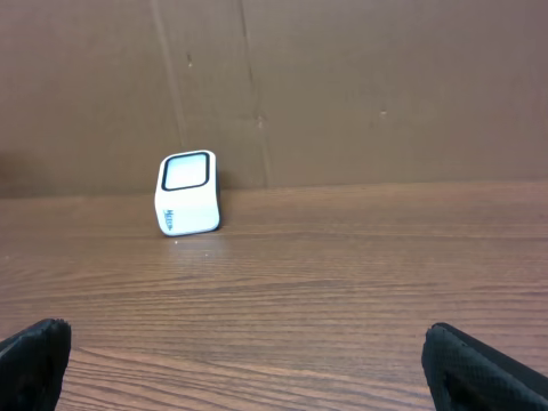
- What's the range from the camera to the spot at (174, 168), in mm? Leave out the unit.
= 561
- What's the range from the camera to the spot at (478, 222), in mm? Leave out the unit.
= 477
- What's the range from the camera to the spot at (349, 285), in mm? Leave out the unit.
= 393
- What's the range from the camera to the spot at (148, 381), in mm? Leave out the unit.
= 309
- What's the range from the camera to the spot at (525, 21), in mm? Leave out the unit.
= 479
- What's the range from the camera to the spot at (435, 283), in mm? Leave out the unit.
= 383
